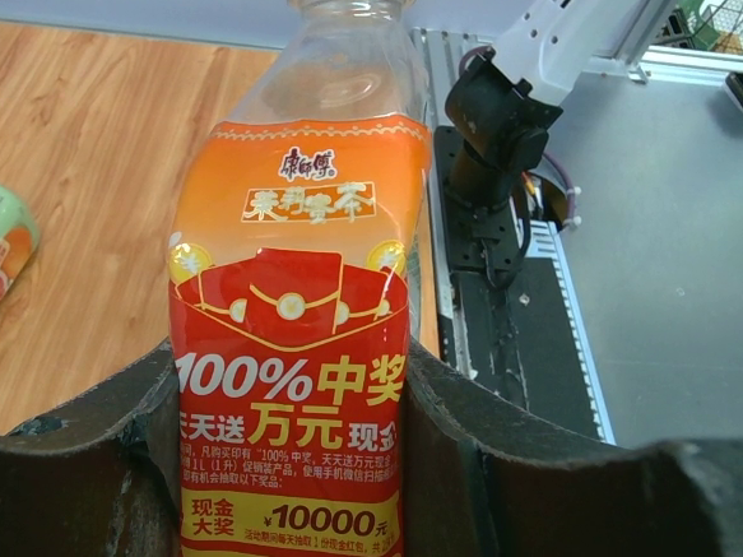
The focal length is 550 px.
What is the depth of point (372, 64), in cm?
11.3
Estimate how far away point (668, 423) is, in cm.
44.0
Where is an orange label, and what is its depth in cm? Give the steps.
Pixel: (302, 196)
Edges: (172, 333), (408, 337)
Size in pixels = sqrt((408 - 172)**2 + (337 - 333)**2) = 236 px
True size ~ 4.1 cm
Depth = focal length * true size / size in pixels = 550 * 4.1 / 236 = 9.6 cm
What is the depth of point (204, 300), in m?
0.095
